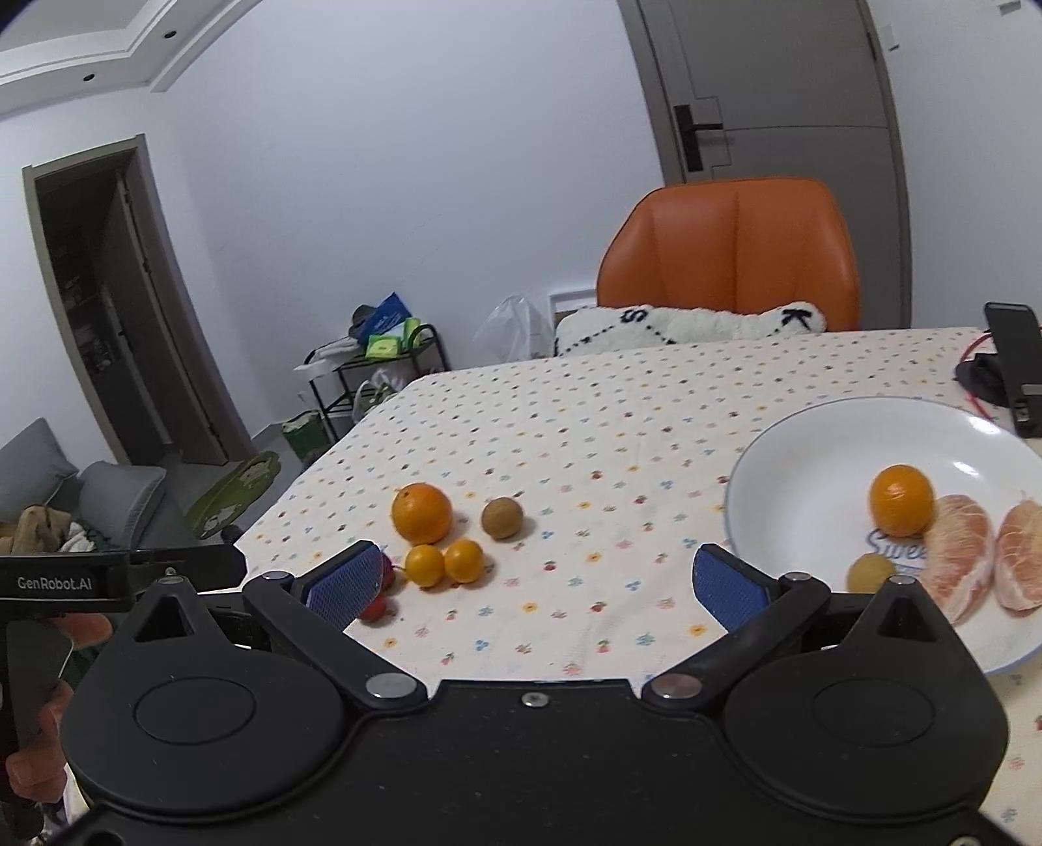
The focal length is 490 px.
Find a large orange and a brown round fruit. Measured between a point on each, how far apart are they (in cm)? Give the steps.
Large orange: pixel (421, 512), depth ≈ 30.1 cm
Brown round fruit: pixel (501, 518), depth ≈ 29.4 cm
Difference across the image ≈ 5.1 cm
Depth difference = 30.1 − 29.4 = 0.7 cm
Total distance = √(difference across the image² + depth difference²) = √(5.1² + 0.7²) = 5.1 cm
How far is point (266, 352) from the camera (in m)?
2.334
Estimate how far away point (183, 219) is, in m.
1.939
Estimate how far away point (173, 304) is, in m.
2.030
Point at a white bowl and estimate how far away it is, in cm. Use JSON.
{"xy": [798, 489], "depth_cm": 24.7}
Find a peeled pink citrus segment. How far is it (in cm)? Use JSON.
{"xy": [942, 574], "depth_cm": 15.5}
